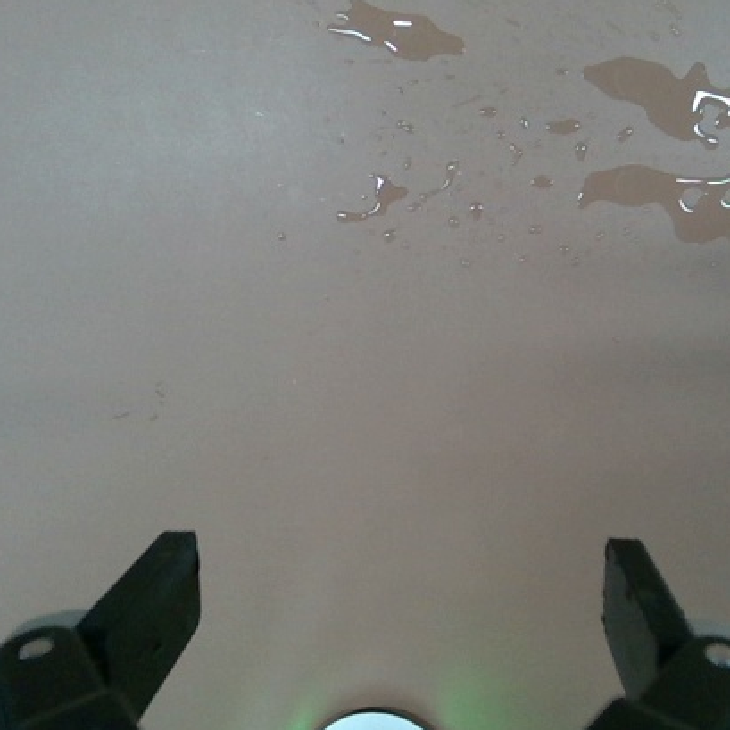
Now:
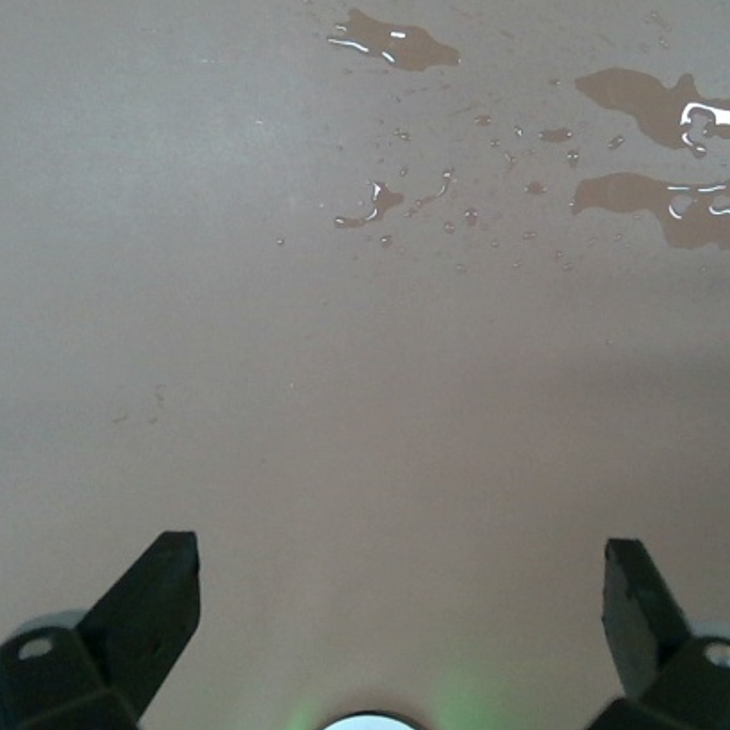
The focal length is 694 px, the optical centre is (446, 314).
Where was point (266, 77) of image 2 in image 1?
[266, 68]
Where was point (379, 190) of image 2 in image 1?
[382, 183]
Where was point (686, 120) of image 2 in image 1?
[697, 111]
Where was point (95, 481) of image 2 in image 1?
[96, 478]
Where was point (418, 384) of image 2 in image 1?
[422, 381]
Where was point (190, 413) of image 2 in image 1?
[191, 410]
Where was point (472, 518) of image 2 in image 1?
[477, 516]
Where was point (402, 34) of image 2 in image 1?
[405, 23]
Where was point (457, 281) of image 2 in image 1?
[462, 276]
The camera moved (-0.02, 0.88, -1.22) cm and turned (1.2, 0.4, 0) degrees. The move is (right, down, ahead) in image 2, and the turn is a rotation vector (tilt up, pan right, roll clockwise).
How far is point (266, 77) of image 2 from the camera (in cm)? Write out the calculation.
Match in image 1: (266, 68)
Lens distortion: small
With the camera's turn undone = (266, 68) rotated by (-1.2, -0.4, 0) degrees = (262, 84)
Shift in y = 84 − 77 = 7 px, too small to triangulate
Depth by eye ≈ 59.9 cm
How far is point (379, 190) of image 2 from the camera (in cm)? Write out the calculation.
Match in image 1: (382, 183)
Lens distortion: small
With the camera's turn undone = (382, 183) rotated by (-1.2, -0.4, 0) degrees = (377, 198)
Shift in y = 198 − 190 = 8 px, too small to triangulate
Depth by eye ≈ 61.4 cm
